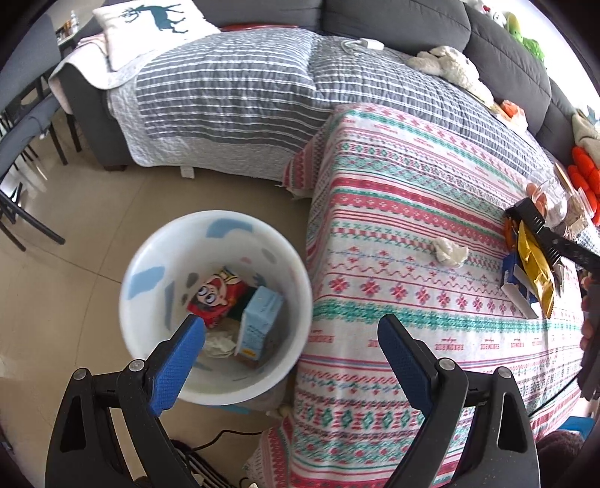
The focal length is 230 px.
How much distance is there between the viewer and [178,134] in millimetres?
459

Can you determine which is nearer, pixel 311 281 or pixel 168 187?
pixel 311 281

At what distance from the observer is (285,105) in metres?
0.377

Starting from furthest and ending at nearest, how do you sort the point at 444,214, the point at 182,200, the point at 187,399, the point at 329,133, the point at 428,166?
the point at 182,200
the point at 329,133
the point at 428,166
the point at 444,214
the point at 187,399

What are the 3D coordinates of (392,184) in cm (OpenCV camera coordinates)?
(11.8, -8.2, 25.0)

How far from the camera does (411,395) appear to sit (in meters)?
0.066

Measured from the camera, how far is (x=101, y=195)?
0.584 metres

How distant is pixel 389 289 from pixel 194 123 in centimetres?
51.1

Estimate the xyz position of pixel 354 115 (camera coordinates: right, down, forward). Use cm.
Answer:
(9.6, -21.8, 30.8)

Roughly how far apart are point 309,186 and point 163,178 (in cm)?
48.9

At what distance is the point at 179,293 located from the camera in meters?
0.291

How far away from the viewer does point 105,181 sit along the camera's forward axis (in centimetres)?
61.3

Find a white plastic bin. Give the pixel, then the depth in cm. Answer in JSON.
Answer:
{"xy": [181, 244], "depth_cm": 23.2}

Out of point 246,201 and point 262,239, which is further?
point 246,201

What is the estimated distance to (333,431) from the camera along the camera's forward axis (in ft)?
0.447

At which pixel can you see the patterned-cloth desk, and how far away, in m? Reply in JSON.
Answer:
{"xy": [394, 233], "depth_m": 0.219}

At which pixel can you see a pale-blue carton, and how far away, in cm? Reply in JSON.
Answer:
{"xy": [259, 323], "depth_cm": 24.3}

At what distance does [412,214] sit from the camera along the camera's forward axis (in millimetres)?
233

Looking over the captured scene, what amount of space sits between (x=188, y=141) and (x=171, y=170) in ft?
0.710

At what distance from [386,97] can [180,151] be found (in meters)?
0.501
